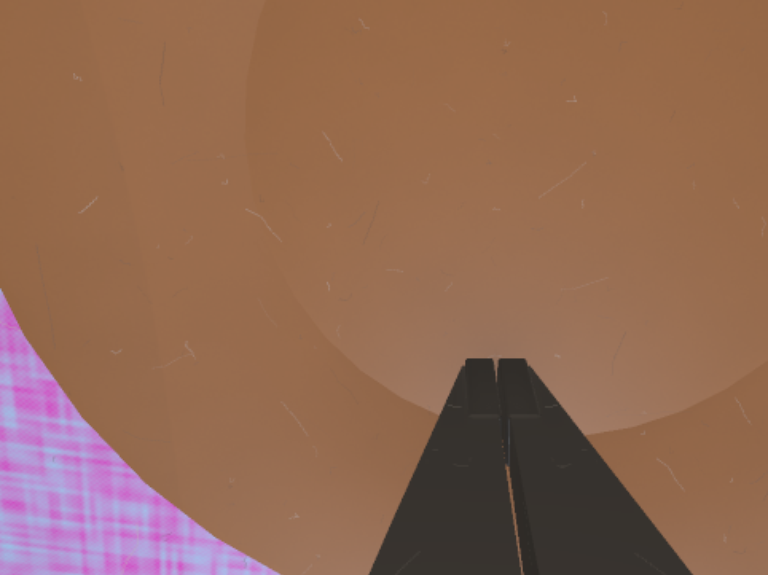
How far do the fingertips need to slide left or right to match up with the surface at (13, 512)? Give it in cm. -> 14.3 cm left
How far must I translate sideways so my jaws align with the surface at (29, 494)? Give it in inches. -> 5.4 in left
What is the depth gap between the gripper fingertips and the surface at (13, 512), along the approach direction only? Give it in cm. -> 0.7 cm
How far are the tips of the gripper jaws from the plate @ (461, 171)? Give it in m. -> 0.054 m
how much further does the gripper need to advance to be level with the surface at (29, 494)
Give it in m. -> 0.007 m
